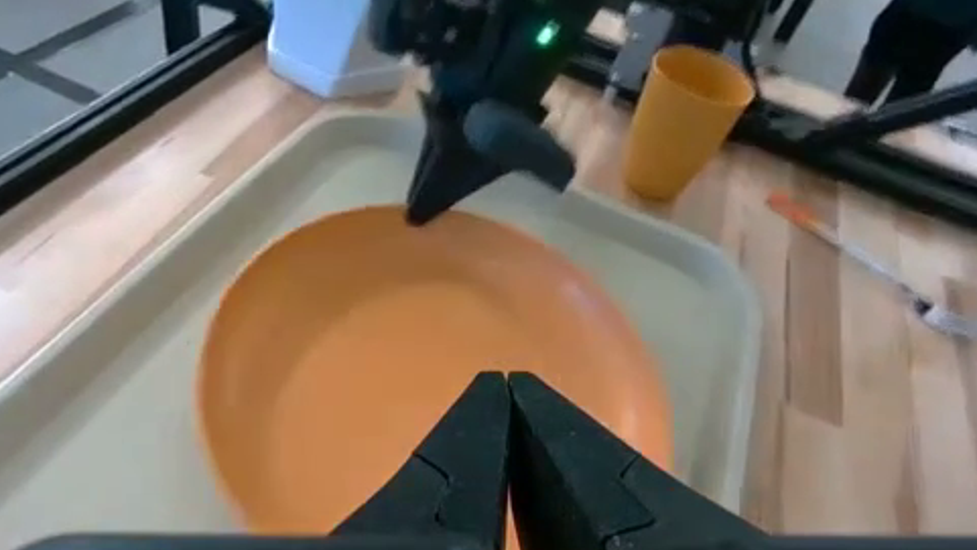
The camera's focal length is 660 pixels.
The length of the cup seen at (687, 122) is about 12.3 centimetres.
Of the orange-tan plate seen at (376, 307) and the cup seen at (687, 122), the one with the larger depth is the cup.
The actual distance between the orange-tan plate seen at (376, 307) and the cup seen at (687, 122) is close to 27.5 centimetres.
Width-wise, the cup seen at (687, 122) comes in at 6.9 centimetres.
